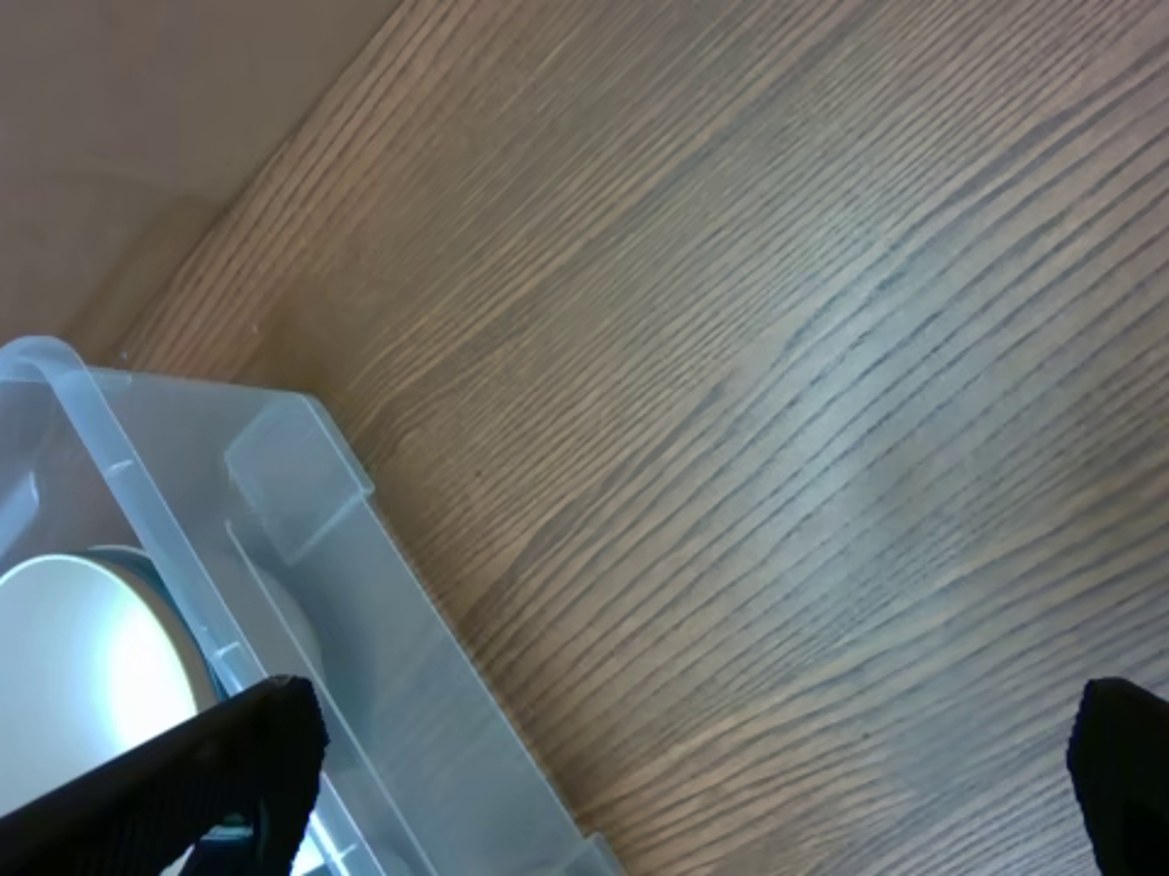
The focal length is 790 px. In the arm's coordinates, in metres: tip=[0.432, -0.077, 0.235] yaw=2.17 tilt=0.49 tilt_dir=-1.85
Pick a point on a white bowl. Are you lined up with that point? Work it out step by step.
White bowl: pixel (84, 677)
Where the gripper would land: (878, 492)
Offset right in the picture ~ -0.373 m
Offset up in the picture ~ -0.103 m
Picture right, in the arm's axes = (cos(yaw), sin(yaw)) = (cos(2.17), sin(2.17)) = (-0.564, 0.826)
Picture up, in the arm's axes = (-sin(yaw), cos(yaw)) = (-0.826, -0.564)
Move = offset right * picture right + offset up * picture up = -0.373 * (-0.564, 0.826) + (-0.103) * (-0.826, -0.564) = (0.295, -0.250) m
New position = tip + move = (0.432, -0.077) + (0.295, -0.250) = (0.727, -0.327) m
Distance to move = sqrt(0.295**2 + (-0.250)**2) = 0.387 m
Lined up (within 0.02 m)? 0.387 >= 0.02, so no
